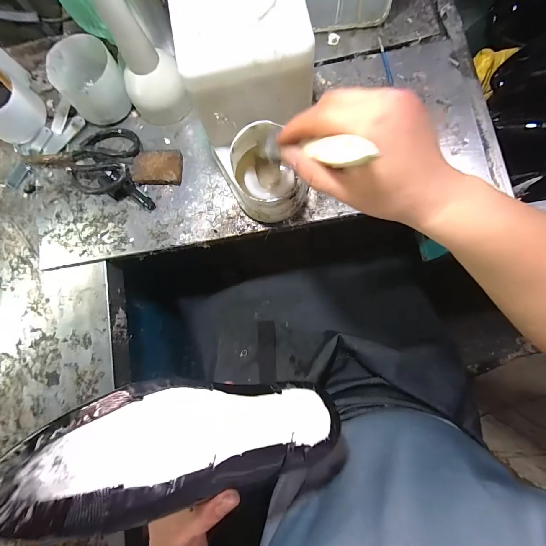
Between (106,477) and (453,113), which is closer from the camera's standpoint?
(106,477)

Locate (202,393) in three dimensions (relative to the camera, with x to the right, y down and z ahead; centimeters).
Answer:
(-6.0, 10.2, 23.4)

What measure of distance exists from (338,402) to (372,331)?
5.91 inches

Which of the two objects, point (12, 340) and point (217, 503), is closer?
point (217, 503)

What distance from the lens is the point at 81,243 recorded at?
409 millimetres

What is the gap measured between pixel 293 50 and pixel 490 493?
41.2 centimetres

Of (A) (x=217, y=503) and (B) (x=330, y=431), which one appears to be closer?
(A) (x=217, y=503)

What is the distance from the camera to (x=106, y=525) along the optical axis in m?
0.17

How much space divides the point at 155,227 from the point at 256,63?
9.81 inches

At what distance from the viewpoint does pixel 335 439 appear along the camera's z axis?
0.26 meters

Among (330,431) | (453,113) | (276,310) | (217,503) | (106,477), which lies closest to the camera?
(106,477)

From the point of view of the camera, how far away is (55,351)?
1.307 ft

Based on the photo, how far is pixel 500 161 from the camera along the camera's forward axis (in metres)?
0.39

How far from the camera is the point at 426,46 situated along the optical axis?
41.5 cm

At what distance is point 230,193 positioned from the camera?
402mm

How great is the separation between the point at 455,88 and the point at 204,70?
1.208 feet

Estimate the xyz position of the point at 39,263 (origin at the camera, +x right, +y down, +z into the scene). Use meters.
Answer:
(-0.348, -0.013, 0.414)

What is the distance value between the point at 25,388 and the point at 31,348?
55mm

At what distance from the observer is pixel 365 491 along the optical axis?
270 millimetres

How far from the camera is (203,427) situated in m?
0.22

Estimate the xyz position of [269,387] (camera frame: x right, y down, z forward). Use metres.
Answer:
(-0.003, 0.110, 0.265)

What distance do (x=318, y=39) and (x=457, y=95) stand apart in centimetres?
22.4

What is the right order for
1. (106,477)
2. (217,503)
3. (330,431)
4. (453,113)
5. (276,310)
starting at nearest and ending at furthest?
1. (106,477)
2. (217,503)
3. (330,431)
4. (453,113)
5. (276,310)
